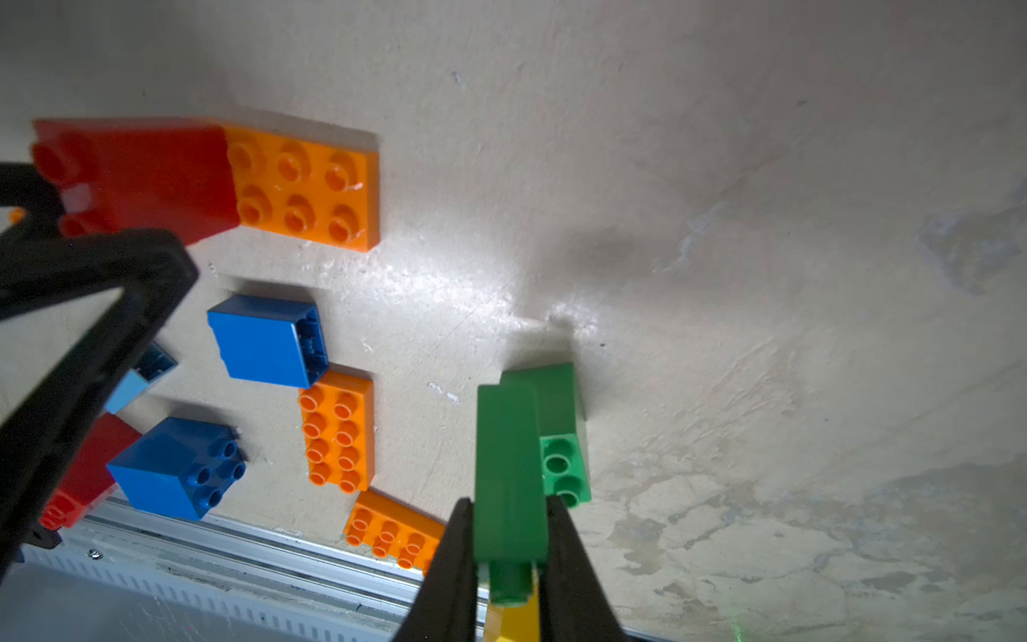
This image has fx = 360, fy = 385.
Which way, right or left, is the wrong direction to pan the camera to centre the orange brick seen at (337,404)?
Right
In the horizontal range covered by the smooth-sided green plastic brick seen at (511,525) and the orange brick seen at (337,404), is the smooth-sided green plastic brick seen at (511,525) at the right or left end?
Right
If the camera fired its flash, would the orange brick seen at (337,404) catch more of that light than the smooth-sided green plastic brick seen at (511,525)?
No
